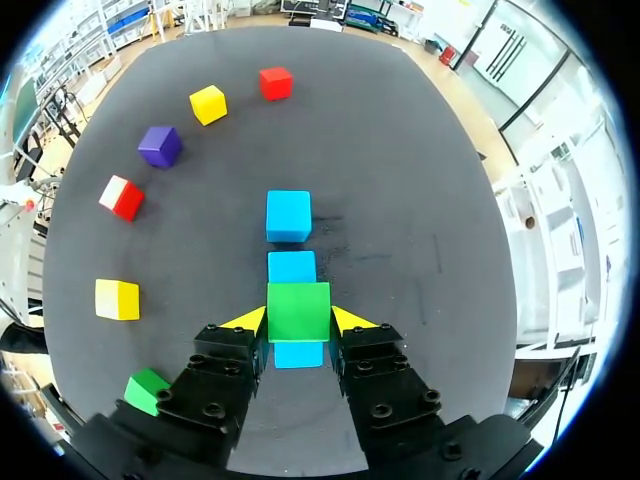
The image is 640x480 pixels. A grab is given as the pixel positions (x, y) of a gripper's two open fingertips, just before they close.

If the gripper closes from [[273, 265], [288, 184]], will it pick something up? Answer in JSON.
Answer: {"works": true}

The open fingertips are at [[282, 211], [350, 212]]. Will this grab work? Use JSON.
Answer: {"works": false, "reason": "finger_hits_object"}

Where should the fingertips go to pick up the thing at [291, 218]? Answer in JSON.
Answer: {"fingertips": [[253, 221], [320, 223]]}

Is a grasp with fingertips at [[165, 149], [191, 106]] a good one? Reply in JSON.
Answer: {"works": false, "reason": "finger_hits_object"}

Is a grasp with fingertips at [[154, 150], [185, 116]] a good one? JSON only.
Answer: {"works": false, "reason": "finger_hits_object"}

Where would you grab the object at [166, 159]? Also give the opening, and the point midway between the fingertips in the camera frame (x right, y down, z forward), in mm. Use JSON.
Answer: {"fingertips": [[146, 175], [177, 130]], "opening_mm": 60, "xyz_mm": [-146, -82, 167]}

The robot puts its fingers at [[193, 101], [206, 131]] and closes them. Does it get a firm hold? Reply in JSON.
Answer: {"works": true}

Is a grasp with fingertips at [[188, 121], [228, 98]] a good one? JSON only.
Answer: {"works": true}

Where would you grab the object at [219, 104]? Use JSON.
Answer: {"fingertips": [[188, 121], [229, 100]]}

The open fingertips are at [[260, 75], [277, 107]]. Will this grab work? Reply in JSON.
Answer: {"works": true}

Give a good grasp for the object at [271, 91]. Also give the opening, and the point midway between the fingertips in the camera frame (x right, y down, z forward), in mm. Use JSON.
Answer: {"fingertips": [[254, 93], [294, 84]], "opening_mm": 52, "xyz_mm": [-38, -176, 212]}

